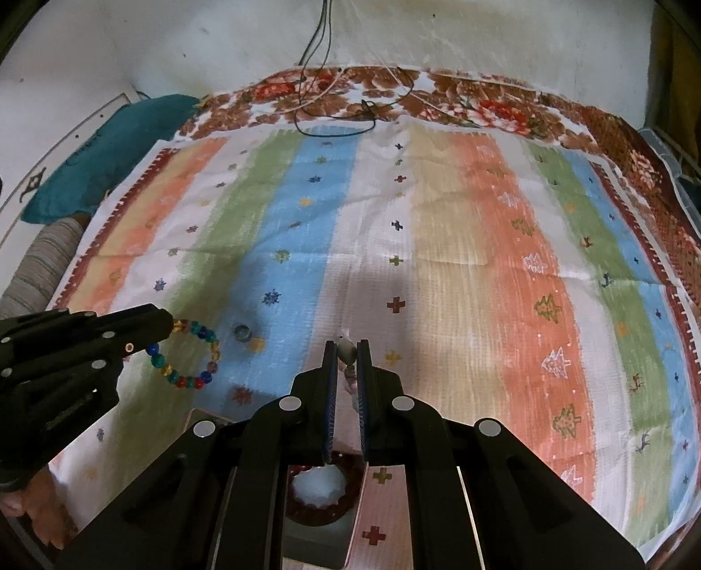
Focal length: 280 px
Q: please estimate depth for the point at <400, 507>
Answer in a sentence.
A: The camera is separated from the point at <400, 507> by 174 mm.
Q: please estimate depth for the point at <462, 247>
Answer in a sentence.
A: The camera is separated from the point at <462, 247> by 328 mm.
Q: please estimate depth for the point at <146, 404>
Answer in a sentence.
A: The camera is separated from the point at <146, 404> by 231 mm.
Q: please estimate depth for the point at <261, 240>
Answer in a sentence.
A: The camera is separated from the point at <261, 240> by 368 mm.
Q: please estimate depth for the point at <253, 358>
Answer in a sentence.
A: The camera is separated from the point at <253, 358> by 270 mm.
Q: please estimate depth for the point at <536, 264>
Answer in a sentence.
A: The camera is separated from the point at <536, 264> by 307 mm.
